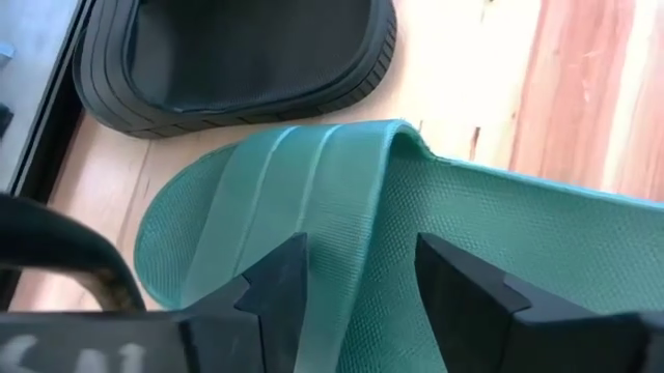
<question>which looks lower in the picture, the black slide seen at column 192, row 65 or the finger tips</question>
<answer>The finger tips are lower in the picture.</answer>
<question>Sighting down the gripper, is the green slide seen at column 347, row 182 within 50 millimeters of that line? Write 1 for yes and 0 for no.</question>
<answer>1</answer>
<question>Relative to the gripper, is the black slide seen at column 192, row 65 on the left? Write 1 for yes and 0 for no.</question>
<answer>1</answer>
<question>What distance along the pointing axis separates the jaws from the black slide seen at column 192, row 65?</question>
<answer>123 millimeters from the fingertips.</answer>
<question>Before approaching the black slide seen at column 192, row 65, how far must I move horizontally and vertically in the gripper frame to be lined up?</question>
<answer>Shift 98 millimeters to the left and 57 millimeters up.</answer>
